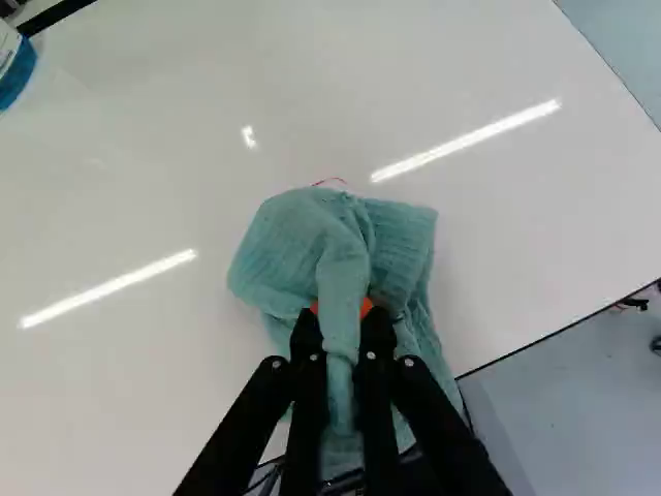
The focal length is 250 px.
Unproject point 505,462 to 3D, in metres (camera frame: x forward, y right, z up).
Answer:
(0.826, 0.566, -0.712)

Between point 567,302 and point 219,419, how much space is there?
0.306 metres

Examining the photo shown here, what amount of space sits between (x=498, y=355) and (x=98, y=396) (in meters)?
0.350

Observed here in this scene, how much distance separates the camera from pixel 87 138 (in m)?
0.269

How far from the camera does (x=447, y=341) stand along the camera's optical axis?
203 millimetres

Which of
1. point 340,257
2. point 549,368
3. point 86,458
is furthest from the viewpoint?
point 549,368

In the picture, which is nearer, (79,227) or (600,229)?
(600,229)

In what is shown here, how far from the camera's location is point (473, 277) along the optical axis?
0.212 meters

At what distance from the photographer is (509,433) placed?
2.756 feet

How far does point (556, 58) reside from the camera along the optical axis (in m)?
0.246

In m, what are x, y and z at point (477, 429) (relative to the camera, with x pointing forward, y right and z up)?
(0.851, 0.479, -0.609)

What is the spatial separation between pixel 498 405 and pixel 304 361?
3.438 feet

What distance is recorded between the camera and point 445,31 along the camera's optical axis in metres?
0.261

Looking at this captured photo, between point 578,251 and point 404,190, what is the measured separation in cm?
15.8

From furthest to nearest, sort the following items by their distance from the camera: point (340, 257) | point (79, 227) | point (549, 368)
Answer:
1. point (549, 368)
2. point (79, 227)
3. point (340, 257)

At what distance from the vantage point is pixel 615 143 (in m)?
0.225

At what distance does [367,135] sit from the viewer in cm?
24.5

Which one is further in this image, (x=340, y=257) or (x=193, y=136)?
(x=193, y=136)

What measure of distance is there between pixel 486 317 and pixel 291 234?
0.173 metres

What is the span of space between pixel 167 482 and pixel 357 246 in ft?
0.826

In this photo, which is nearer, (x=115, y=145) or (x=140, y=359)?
(x=140, y=359)

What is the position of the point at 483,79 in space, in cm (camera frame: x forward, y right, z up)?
(24.7, 14.5, 17.9)

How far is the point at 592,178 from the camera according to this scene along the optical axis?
0.722ft
